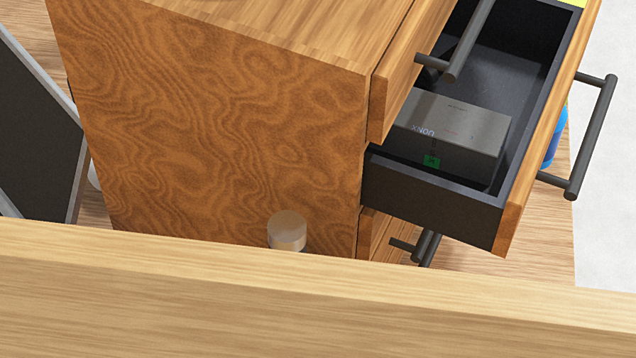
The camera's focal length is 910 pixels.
d_depth(the point at 101,221, the point at 162,229): 5.9 inches
viewer distance to the point at 362,229: 30.5 inches
the point at 154,233 depth: 36.1 inches
the point at 371,97 depth estimate: 25.3 inches
the point at 138,92 distance from lens: 29.1 inches
